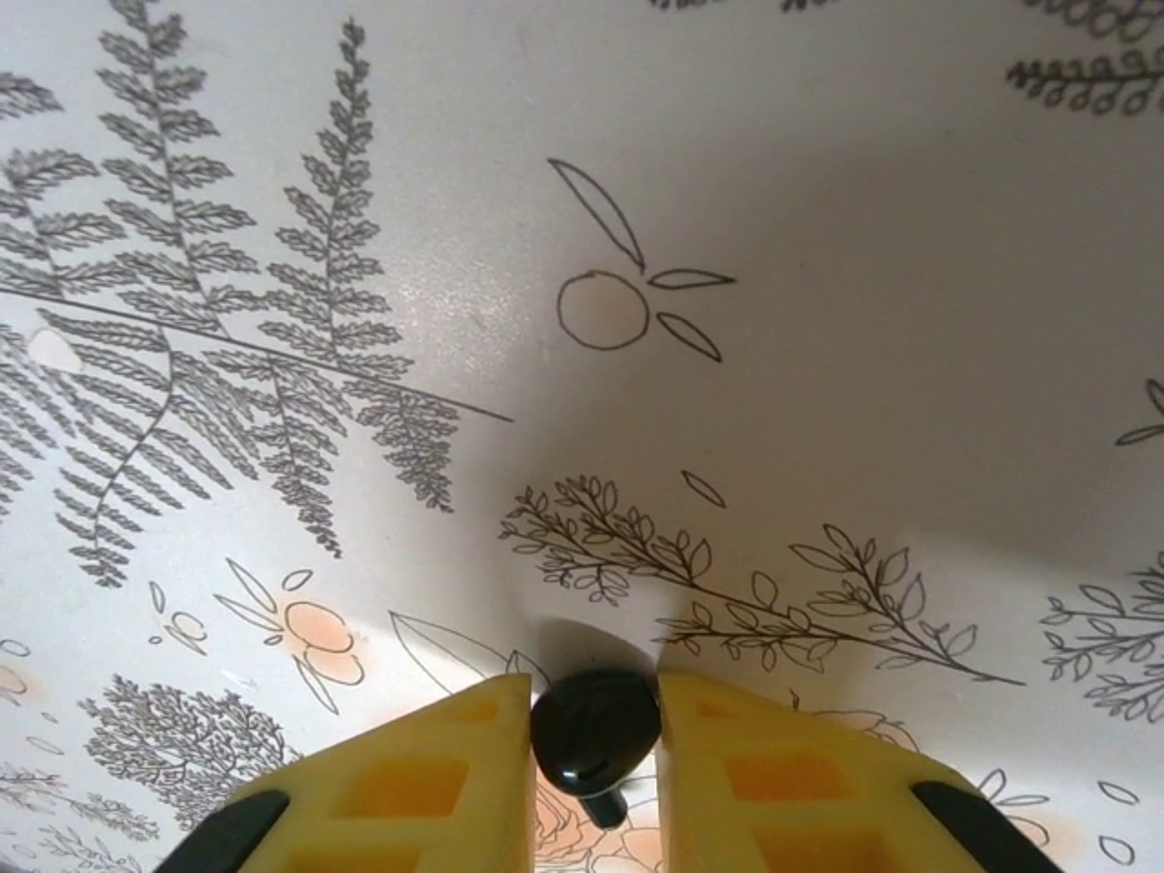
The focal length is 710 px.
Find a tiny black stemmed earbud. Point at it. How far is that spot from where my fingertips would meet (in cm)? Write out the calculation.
Where the fingertips would meet: at (596, 706), depth ≈ 9.3 cm
Tiny black stemmed earbud: at (595, 726), depth ≈ 8.4 cm
Ahead = object depth - fingertip depth = 8.4 - 9.3 = -0.9 cm
Right of the fingertips ≈ 0.0 cm
Down from the fingertips ≈ -0.1 cm
Straight-line distance = sqrt(ahead^2 + right^2 + down^2) = sqrt((-0.9)^2 + 0.0^2 + (-0.1)^2) = 0.9 cm
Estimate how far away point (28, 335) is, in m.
0.08
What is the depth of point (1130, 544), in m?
0.07
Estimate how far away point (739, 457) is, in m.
0.07
